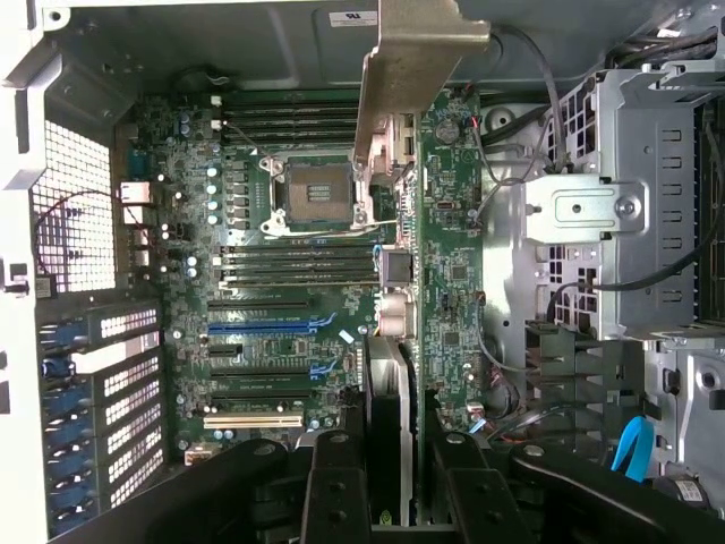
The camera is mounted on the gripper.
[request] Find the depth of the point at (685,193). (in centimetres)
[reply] 31.8 cm.
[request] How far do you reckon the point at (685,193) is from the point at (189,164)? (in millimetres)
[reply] 393 mm.
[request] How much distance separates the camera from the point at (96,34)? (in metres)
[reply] 0.272 m.
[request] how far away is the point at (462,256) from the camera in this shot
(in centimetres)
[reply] 39.5 cm.
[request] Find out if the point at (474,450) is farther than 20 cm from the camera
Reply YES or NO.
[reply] NO.
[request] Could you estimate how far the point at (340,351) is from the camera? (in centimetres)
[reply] 39.6 cm.
